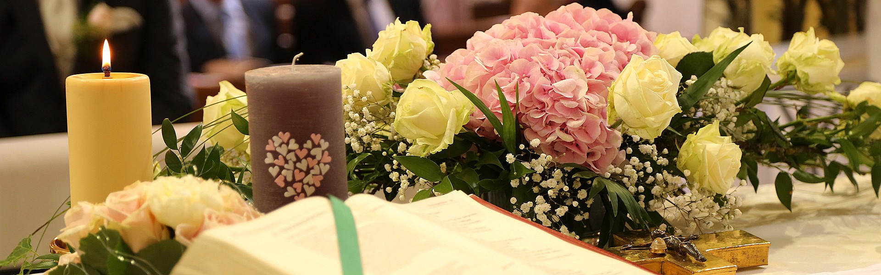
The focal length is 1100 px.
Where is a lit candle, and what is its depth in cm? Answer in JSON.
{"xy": [108, 130], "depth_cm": 88.9}
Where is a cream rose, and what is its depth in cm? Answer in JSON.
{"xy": [645, 96], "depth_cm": 98.8}
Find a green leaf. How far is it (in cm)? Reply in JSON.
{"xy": [484, 112], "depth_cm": 102.6}
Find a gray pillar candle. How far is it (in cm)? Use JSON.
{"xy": [296, 134], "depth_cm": 84.4}
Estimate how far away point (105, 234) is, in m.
0.780
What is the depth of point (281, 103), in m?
0.838
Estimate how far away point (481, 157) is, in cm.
107.5
